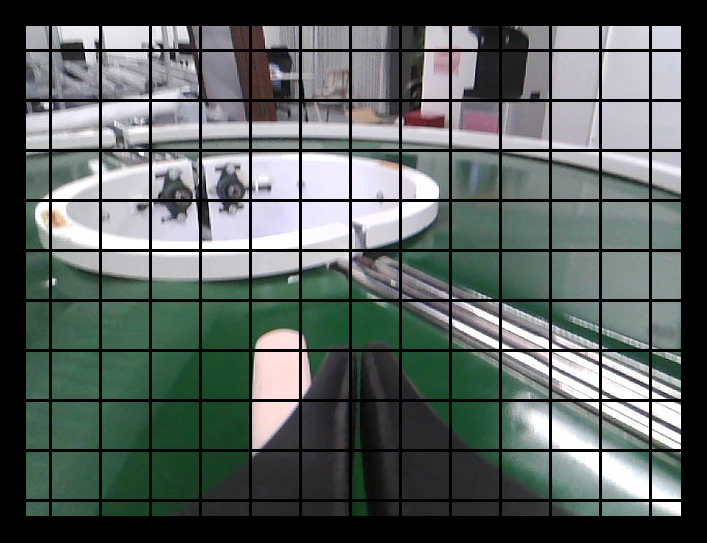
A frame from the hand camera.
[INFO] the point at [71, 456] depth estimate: 35.7 cm
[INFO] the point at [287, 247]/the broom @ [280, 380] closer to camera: the broom @ [280, 380]
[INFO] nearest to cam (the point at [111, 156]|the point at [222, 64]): the point at [111, 156]
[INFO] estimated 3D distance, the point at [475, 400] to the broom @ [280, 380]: 16.5 cm
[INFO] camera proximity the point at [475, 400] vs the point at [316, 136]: the point at [475, 400]
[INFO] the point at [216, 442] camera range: 36.9 cm
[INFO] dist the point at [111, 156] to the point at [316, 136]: 61.8 cm
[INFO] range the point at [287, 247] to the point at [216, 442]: 29.3 cm
